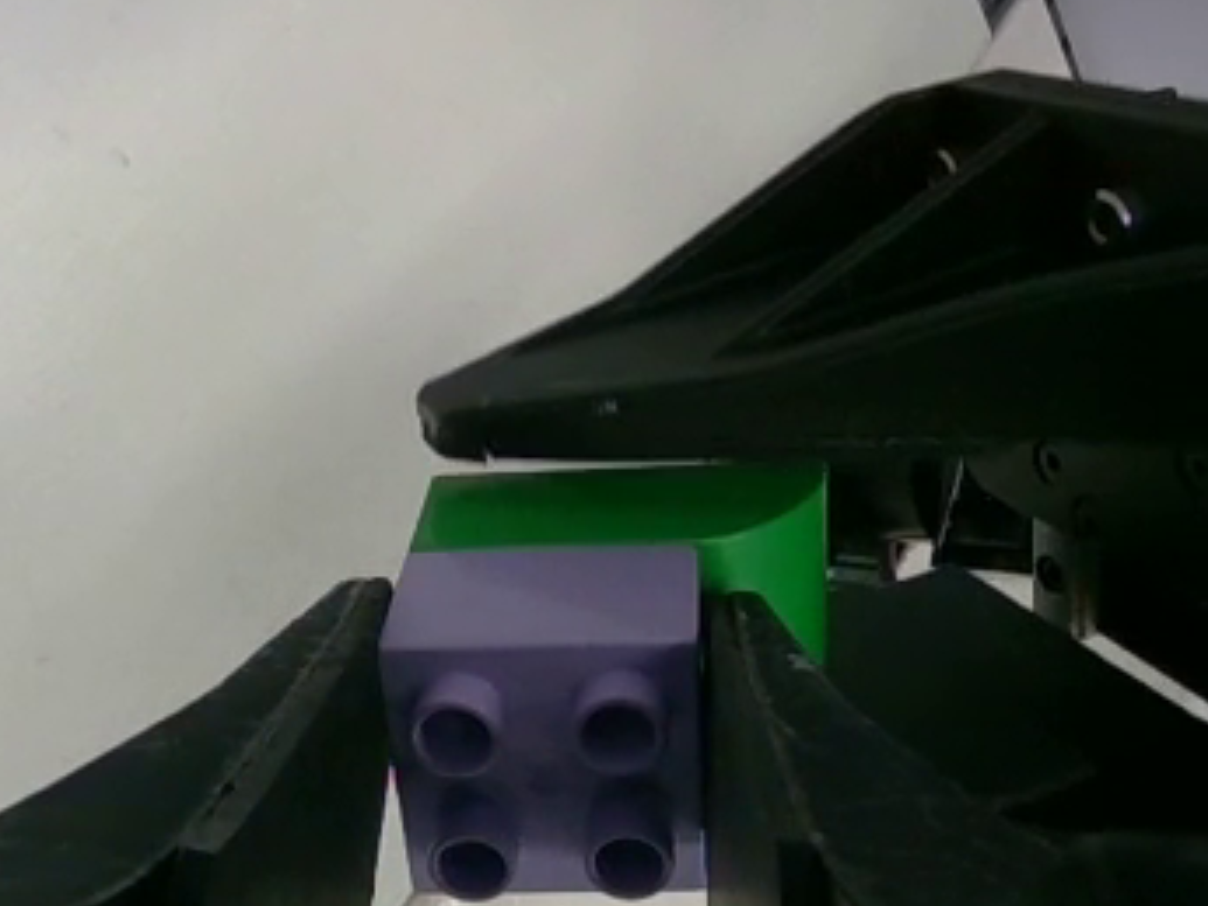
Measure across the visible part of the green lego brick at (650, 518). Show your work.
Physical size ≈ 4.1 cm
Edge pixels: (481, 473), (823, 564)
Size in pixels = √((823 − 481)² + (564 − 473)²) = 354 px
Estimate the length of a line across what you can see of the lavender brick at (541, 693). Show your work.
Physical size ≈ 3.5 cm
Edge pixels: (539, 551), (546, 890)
Size in pixels = √((546 − 539)² + (890 − 551)²) = 339 px
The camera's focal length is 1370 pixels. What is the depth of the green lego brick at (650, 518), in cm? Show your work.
Distance from the camera = focal length × physical size ÷ size in pixels = 1370 × 4.1 ÷ 354 = 15.9 cm
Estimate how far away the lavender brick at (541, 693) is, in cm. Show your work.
Distance from the camera = focal length × physical size ÷ size in pixels = 1370 × 3.5 ÷ 339 = 14.1 cm
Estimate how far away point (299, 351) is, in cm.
38.6
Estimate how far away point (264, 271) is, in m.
0.376
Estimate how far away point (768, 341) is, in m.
0.150
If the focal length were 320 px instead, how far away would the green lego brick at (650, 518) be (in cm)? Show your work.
Distance from the camera = focal length × physical size ÷ size in pixels = 320 × 4.1 ÷ 354 = 3.7 cm
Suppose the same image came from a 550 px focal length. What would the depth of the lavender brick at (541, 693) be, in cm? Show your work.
Distance from the camera = focal length × physical size ÷ size in pixels = 550 × 3.5 ÷ 339 = 5.7 cm
